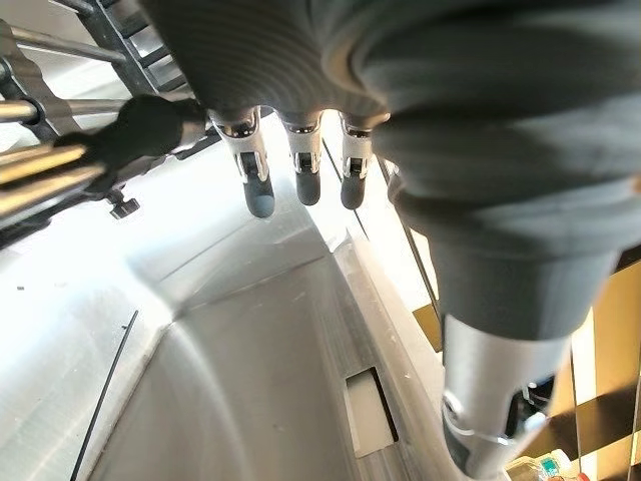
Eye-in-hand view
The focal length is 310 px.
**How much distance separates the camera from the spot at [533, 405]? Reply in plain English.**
6.9 cm, roughly.

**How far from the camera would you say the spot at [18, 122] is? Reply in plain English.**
Depth: 11.4 cm.

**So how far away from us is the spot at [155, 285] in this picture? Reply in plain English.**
The camera is 38.1 cm from the spot at [155, 285].

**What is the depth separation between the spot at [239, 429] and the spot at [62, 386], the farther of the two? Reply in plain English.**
My estimate is 3.5 cm.

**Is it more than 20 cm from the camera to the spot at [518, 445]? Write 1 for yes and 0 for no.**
0

